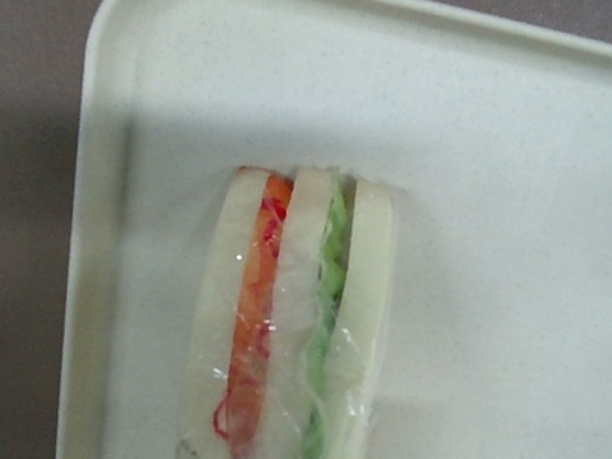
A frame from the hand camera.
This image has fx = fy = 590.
### depth check: the sandwich at (284, 405) vs the tray at (597, 296), which is farther
Tell me briefly.
The tray, it's more distant.

### What's the distance from my viewpoint to the spot at (238, 429)? I need it in centimeters. Tell me briefly.
The camera is 12.2 cm from the spot at (238, 429).

### Let me know the depth of the spot at (288, 88). I need it in centimeters. Tell me briefly.
The depth is 18.7 cm.

### depth from camera for the spot at (294, 444)
I need it in centimeters. Tell me briefly.
Roughly 11.9 cm from the viewpoint.

### How far do you reckon the sandwich at (284, 405) is from the tray at (597, 296)? I need it in centimeters. Tell me briefly.
Somewhere around 12.3 cm.

### What's the range from the camera to the spot at (97, 394)? I need it in centimeters. Tell me briefly.
Roughly 21.3 cm from the viewpoint.

### Length of the straight line joining the spot at (97, 394) and the spot at (294, 444)? I need it in centimeters. Tell me briefly.
I'd say 11.9 cm.

### Figure out whether the spot at (453, 196) or the spot at (282, 249) is nearer the camera. Tell me briefly.
The spot at (282, 249) is closer.

